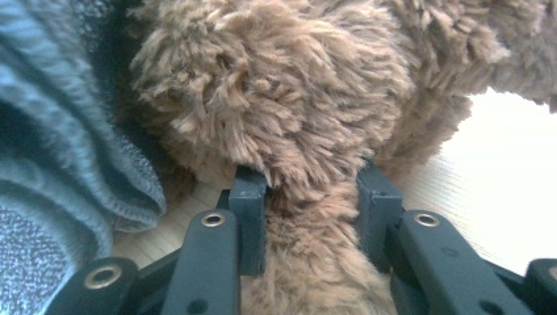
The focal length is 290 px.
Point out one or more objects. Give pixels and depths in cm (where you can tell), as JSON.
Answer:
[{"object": "bear", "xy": [283, 99], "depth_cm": 7.4}, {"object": "garment", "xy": [59, 131]}]

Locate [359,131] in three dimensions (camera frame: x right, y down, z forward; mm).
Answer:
(23, -7, 79)

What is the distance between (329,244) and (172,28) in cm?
6.8

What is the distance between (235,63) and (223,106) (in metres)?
0.01

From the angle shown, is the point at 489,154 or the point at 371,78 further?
the point at 489,154

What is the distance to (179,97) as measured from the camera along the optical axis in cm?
7.7

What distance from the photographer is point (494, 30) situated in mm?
71

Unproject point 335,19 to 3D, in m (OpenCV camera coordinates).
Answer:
(0.014, -0.035, 0.071)

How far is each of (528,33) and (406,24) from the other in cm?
2.9

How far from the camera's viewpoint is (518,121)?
0.16m

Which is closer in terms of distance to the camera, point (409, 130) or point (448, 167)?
point (409, 130)

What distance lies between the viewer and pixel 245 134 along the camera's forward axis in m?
0.08

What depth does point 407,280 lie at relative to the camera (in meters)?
0.07

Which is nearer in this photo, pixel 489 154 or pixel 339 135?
pixel 339 135

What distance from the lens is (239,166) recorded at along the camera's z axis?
0.09 m

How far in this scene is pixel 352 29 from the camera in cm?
7.1

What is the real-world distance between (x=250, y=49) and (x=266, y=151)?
26mm

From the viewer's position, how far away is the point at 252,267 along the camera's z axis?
0.245ft
